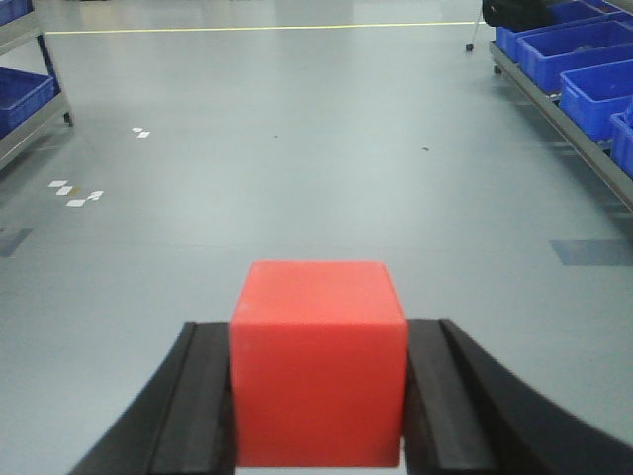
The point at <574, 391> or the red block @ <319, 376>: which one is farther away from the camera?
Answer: the point at <574, 391>
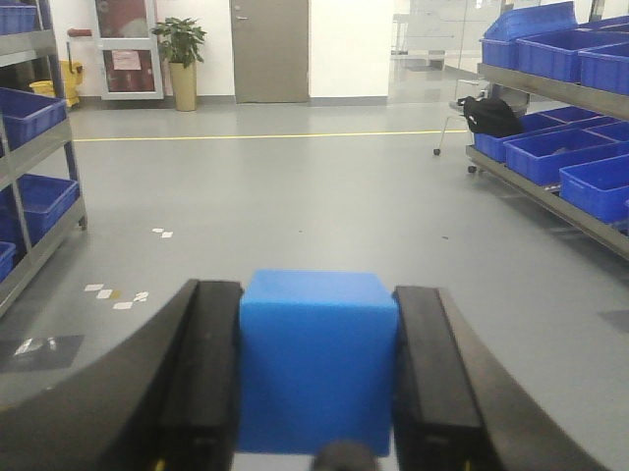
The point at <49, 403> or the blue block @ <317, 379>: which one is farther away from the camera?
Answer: the blue block @ <317, 379>
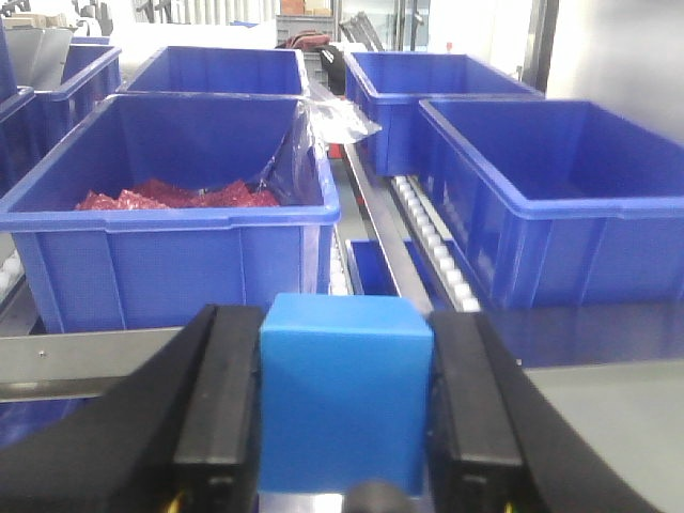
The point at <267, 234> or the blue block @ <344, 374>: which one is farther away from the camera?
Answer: the point at <267, 234>
